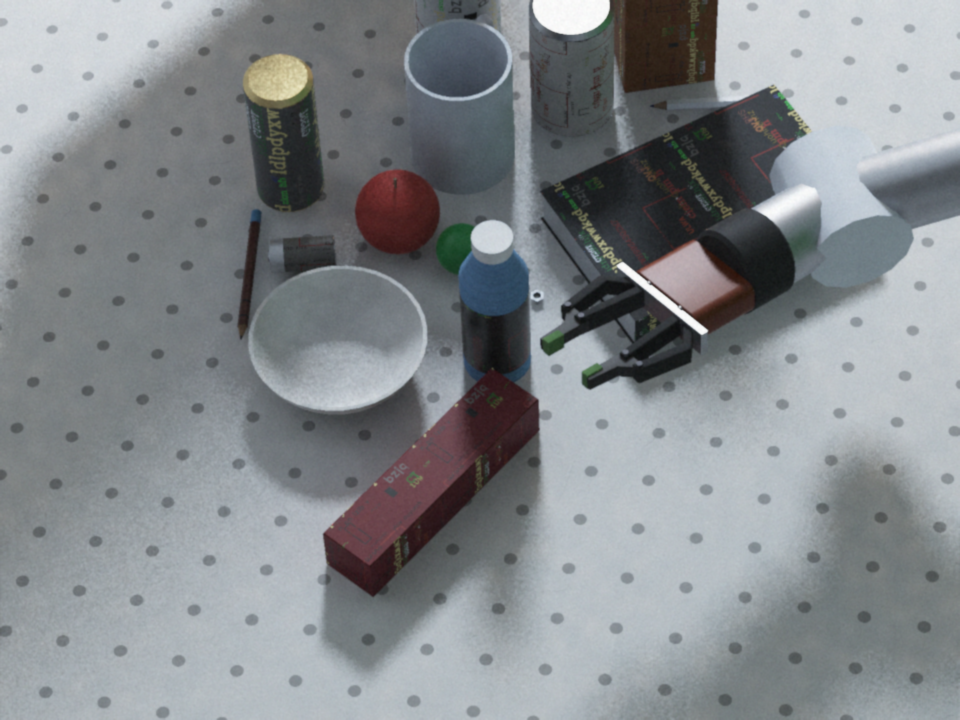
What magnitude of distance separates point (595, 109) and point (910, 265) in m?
0.276

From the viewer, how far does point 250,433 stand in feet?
8.071

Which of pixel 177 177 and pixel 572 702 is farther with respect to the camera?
pixel 177 177

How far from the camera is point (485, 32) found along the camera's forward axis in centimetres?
254.1

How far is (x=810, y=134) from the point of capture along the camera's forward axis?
2.380 meters

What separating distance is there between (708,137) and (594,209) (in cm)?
11.3

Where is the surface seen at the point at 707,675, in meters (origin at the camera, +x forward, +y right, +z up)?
(2.328, 0.160, -0.222)

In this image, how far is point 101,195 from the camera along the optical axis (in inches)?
102.23

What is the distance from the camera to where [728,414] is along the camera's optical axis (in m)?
2.457

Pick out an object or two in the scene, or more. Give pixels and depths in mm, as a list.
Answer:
- pencil (249, 271): 2539 mm
- box (431, 482): 2380 mm

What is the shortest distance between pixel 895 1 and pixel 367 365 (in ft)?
1.817

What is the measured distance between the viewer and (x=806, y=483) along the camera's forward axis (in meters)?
2.420

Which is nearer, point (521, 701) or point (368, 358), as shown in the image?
point (521, 701)

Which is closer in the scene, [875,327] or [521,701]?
[521,701]

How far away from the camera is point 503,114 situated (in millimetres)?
2534

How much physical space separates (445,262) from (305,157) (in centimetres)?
13.5

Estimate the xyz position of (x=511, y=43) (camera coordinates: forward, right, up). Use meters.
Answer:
(2.676, 0.025, 0.256)

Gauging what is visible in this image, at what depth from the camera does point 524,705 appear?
231.8 cm
